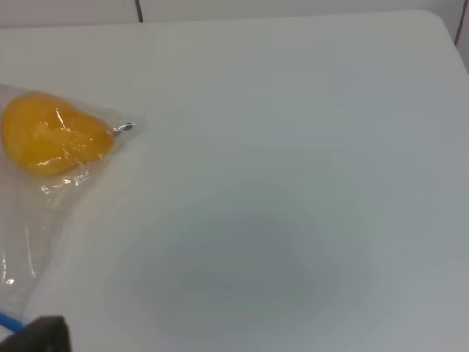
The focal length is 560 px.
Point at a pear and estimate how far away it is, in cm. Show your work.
Position in the image: (53, 133)
Edges: (33, 173), (71, 104)
Apparent size = √((71 - 33)² + (173 - 104)²) = 79 px
Real size ≈ 6.9 cm
Depth = focal length · real size / apparent size = 560 · 6.9 / 79 = 48.9 cm
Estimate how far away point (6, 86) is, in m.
0.55
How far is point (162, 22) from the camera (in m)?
0.63
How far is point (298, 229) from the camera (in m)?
0.44
